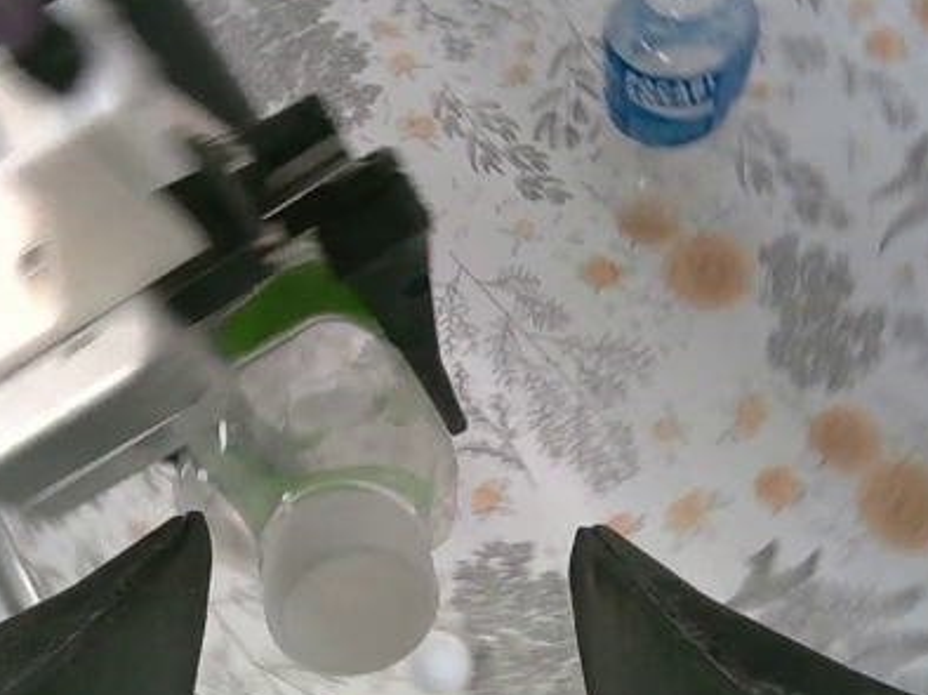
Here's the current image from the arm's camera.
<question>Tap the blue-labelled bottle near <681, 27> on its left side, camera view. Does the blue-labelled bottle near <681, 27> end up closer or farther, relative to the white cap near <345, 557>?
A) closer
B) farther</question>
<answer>B</answer>
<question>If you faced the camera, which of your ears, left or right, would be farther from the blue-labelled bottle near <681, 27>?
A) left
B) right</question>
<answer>B</answer>
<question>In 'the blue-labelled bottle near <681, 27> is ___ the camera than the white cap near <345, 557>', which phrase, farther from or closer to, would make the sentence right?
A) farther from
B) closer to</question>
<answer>A</answer>
